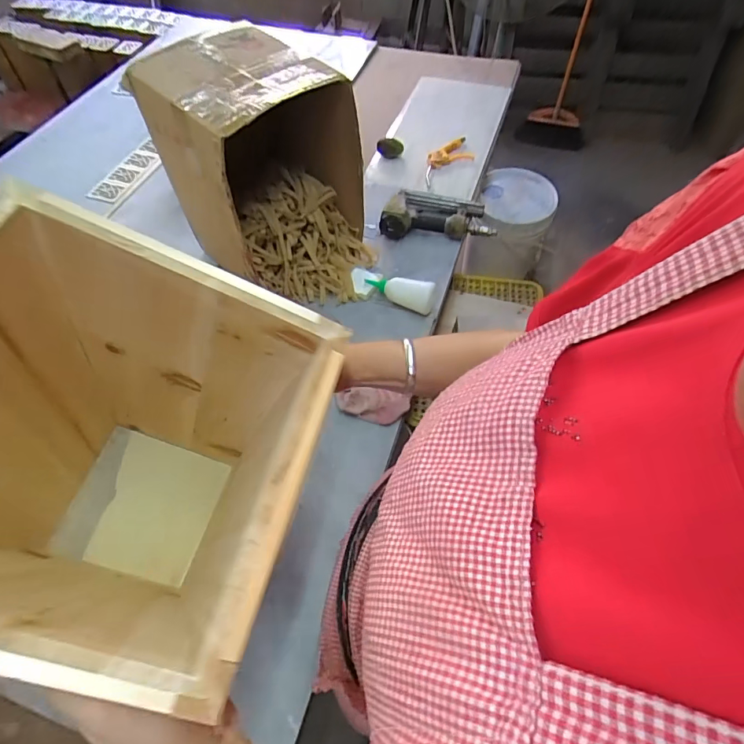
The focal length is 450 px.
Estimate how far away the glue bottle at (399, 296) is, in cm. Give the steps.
Opposite edges: (364, 281), (435, 292)
Actual span: about 14.9 cm
Span in pixels = sqrt((435 - 364)^2 + (292 - 281)^2) = 72 px
Depth = focal length * actual span / span in pixels = 450 * 14.9 / 72 = 93.1 cm
